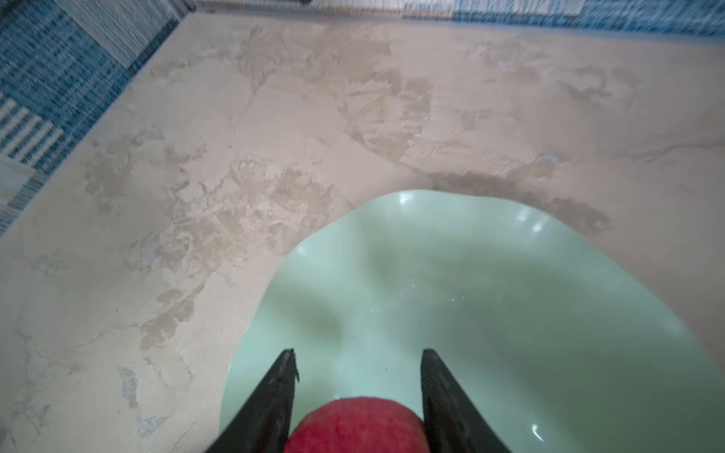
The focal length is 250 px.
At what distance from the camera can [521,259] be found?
149mm

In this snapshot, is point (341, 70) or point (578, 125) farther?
point (341, 70)

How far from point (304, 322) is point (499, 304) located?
130 mm

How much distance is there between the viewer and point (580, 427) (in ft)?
0.420

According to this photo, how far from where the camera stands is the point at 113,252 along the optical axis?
285mm

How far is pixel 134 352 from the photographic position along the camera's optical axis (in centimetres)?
23.5

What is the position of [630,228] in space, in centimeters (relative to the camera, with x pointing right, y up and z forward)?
(19.6, -0.4, 18.4)

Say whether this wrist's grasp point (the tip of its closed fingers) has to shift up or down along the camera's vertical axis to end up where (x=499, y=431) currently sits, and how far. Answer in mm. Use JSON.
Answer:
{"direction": "down", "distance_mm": 67}

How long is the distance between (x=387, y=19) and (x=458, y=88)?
150 millimetres

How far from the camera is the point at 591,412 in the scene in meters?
0.126

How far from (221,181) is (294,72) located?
163 mm

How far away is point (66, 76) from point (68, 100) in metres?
0.033

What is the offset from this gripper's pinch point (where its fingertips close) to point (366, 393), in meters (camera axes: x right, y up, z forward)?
(0.007, -0.059, 0.081)

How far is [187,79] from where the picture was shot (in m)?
0.382

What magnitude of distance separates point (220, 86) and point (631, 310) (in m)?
0.455

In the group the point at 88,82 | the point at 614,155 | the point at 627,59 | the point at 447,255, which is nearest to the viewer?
the point at 447,255

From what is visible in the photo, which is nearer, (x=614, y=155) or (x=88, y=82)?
(x=614, y=155)

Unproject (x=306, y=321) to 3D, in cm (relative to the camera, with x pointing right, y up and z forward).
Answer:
(-3.6, -6.4, 17.6)

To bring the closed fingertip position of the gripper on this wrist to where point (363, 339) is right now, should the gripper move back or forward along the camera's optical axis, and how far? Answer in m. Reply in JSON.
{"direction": "forward", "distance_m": 0.092}

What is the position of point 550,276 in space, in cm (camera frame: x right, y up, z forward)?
(10.6, -2.7, 14.1)

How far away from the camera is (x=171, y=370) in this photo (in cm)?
22.1

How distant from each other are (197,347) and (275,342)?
10.9 cm

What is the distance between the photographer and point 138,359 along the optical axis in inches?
9.08

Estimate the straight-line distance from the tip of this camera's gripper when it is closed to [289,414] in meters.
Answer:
0.026

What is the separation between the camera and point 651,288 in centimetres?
16.8

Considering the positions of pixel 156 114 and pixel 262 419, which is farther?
pixel 156 114

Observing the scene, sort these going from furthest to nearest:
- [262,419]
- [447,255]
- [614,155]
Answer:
1. [614,155]
2. [447,255]
3. [262,419]
